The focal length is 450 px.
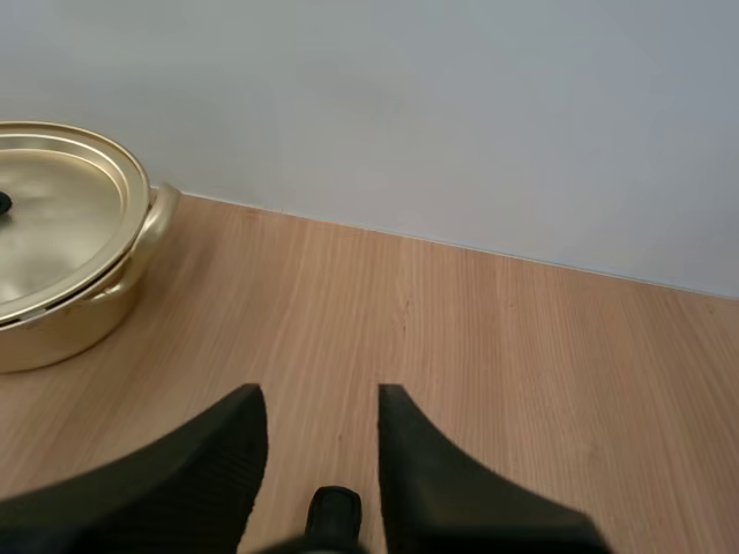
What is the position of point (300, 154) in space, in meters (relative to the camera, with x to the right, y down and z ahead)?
(-0.055, -0.097, 0.341)

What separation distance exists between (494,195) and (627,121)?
0.325 feet

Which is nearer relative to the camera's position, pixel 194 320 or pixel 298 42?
pixel 298 42

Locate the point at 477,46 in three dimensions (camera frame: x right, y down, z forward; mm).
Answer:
(63, -140, 265)

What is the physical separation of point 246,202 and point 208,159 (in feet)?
0.155

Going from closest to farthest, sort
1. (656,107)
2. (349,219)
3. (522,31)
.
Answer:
(522,31) → (656,107) → (349,219)

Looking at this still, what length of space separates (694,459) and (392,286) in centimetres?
23.7

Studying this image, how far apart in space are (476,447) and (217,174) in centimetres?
28.6

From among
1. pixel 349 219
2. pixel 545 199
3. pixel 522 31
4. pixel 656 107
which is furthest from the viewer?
pixel 349 219

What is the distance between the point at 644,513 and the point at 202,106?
395mm

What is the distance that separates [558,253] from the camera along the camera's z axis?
1.258 ft

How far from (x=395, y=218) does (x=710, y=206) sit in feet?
0.776

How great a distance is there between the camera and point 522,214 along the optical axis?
0.357m

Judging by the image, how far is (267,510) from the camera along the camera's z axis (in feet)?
0.790

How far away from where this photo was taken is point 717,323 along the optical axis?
37.7cm

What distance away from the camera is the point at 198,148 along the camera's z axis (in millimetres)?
348

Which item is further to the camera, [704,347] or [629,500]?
[704,347]

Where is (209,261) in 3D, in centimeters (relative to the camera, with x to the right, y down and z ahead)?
(-12.5, -1.6, 34.4)

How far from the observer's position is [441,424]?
0.939 ft

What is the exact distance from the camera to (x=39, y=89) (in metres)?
0.326

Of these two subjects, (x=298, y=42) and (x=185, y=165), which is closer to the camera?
(x=298, y=42)

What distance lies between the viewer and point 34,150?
0.959ft

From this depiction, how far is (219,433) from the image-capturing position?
3.42 inches
